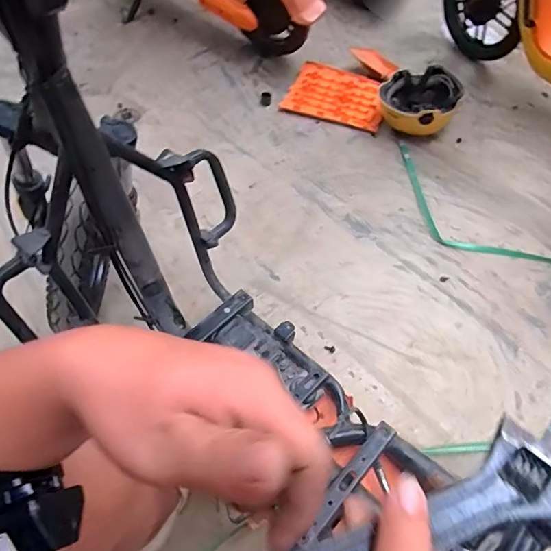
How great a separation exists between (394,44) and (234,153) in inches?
37.42

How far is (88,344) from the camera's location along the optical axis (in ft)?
0.72

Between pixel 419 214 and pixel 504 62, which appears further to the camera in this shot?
pixel 504 62

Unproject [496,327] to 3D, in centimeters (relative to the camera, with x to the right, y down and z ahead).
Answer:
(51.5, 12.2, 103.3)

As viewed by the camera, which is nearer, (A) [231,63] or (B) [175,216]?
(B) [175,216]

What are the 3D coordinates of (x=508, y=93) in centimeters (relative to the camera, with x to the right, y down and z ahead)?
(84.3, -65.9, 160.7)

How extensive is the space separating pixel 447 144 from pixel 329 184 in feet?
1.39

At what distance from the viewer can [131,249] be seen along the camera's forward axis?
1.957 feet

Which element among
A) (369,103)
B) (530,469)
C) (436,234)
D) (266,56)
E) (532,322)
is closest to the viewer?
(530,469)

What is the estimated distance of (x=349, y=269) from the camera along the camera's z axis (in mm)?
1098

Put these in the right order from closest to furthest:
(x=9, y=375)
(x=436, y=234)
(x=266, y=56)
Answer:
(x=9, y=375), (x=436, y=234), (x=266, y=56)

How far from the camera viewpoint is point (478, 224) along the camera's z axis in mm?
1209

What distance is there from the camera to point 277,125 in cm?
141.7

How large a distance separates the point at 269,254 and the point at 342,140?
1.667 ft

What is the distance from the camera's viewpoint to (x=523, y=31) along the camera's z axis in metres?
1.36

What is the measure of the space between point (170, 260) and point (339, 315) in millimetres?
431

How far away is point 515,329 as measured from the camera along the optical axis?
3.382ft

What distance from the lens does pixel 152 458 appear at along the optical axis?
0.584ft

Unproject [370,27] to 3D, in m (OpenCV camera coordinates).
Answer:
(0.386, -1.010, 1.804)

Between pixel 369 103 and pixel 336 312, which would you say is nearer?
pixel 336 312

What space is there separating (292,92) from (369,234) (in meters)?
0.63

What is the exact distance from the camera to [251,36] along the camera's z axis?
1550 millimetres

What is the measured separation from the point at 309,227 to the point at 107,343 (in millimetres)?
970
